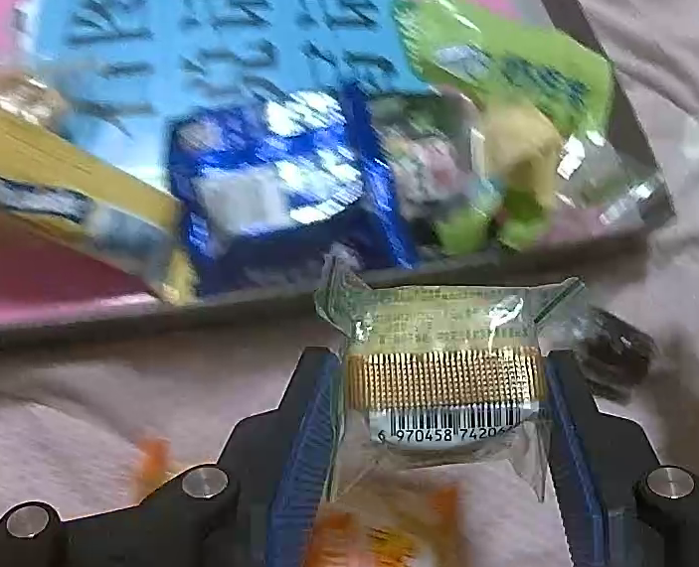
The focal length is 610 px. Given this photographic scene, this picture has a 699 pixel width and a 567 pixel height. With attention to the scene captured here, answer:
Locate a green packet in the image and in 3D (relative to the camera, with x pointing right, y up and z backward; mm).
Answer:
[508, 74], at (53, 71, -195)

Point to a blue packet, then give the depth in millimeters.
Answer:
(279, 194), 179 millimeters

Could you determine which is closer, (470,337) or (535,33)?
(470,337)

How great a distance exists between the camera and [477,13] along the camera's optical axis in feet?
0.65

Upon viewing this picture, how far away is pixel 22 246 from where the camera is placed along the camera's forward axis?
0.18 m

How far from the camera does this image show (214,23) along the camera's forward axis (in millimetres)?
231

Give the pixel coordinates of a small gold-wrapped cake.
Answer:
(443, 372)

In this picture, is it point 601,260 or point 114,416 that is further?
point 601,260

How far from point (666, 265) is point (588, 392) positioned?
16.8 centimetres

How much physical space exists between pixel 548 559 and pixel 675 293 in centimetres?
12.6

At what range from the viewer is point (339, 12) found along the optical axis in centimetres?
25.0

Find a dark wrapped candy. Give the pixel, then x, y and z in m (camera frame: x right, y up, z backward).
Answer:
[617,357], at (0.095, -0.029, -0.205)

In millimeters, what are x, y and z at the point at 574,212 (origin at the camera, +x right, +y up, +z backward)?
(81, 25, -210)

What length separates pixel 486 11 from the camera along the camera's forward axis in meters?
0.20

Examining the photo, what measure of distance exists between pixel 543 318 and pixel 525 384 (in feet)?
0.06

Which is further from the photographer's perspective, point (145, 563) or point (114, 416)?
point (114, 416)

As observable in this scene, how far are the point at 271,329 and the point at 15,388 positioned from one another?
84mm

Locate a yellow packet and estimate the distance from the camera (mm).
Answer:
[11,164], 147 mm

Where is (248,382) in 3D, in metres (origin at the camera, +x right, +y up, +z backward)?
(-0.032, -0.031, -0.188)

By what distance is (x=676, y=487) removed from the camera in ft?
0.24

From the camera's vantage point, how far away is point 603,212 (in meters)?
0.21

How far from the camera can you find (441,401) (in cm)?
10.7
